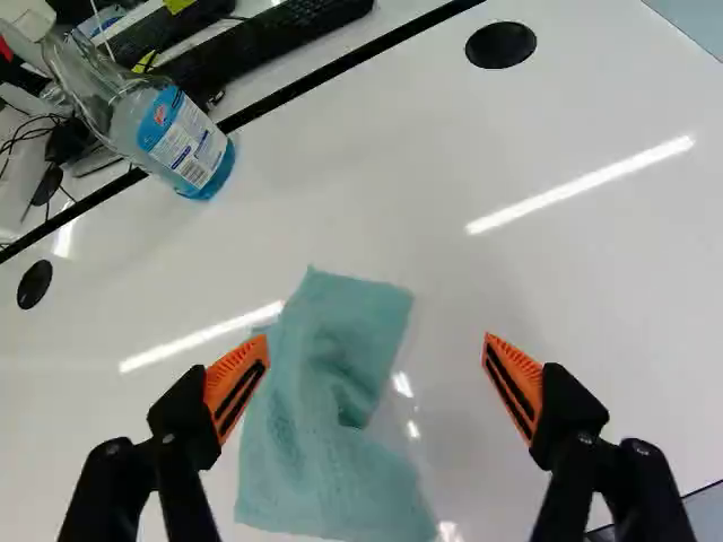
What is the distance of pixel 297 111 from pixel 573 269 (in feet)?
1.394

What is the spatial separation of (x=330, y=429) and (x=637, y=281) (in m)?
0.301

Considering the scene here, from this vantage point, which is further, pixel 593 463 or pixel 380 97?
pixel 380 97

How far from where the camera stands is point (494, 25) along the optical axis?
1.213 ft

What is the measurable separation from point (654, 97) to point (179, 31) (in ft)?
2.692

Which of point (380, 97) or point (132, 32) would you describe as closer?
point (380, 97)

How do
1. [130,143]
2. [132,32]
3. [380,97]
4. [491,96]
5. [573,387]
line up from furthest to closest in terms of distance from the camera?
[132,32] > [380,97] > [491,96] > [130,143] > [573,387]

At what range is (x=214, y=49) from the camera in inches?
18.12

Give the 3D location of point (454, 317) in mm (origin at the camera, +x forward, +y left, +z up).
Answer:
(269, -82, -37)

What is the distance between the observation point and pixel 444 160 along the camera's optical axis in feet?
1.072

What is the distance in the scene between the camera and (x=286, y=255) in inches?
13.28

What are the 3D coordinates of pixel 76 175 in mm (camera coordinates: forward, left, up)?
(478, 543, 193)

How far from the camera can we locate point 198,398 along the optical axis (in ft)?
0.381

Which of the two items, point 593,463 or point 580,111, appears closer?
point 593,463

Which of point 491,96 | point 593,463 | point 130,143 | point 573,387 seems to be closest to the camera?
point 593,463

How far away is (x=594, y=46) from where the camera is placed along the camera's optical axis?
0.325m

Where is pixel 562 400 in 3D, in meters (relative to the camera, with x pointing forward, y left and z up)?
(0.112, -0.079, -0.050)

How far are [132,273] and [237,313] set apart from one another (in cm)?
19.4

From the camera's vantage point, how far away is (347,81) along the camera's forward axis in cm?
40.6

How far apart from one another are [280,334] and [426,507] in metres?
0.207

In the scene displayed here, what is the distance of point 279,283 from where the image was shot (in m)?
0.327

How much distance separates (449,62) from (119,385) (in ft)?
1.981

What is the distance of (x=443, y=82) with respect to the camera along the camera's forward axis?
36.3 centimetres
